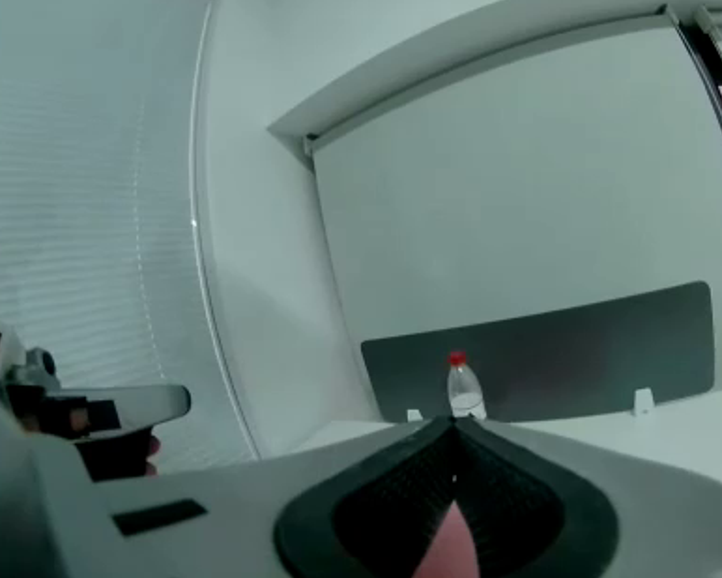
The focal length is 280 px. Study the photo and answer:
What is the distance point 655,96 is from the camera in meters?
0.362

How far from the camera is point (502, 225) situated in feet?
2.151

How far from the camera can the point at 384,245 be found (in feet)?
2.913

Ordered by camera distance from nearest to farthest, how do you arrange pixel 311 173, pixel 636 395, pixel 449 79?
pixel 636 395 → pixel 449 79 → pixel 311 173

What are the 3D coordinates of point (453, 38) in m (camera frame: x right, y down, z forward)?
(0.206, -0.706, 0.601)

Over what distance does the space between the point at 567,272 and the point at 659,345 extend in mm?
286

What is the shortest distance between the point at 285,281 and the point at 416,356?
0.501 metres

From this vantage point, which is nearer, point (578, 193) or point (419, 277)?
point (578, 193)

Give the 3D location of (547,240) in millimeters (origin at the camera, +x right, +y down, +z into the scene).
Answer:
(453, -123, 587)

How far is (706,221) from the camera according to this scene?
0.329 metres

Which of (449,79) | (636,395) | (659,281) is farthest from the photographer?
(449,79)

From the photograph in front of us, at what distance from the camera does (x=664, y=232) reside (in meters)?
0.402

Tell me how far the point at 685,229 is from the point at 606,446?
21.53 inches

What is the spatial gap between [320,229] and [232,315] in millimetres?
469

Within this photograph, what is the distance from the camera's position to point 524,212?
616 millimetres

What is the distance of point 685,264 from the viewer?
0.375 m

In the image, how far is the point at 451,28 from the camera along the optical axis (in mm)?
569

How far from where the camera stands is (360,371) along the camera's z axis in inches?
40.99

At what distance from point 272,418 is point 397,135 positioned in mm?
917

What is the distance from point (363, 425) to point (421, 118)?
94.0cm

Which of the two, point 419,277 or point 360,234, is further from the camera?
point 360,234

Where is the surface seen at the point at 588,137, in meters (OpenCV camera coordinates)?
(0.537, -0.389, 0.492)
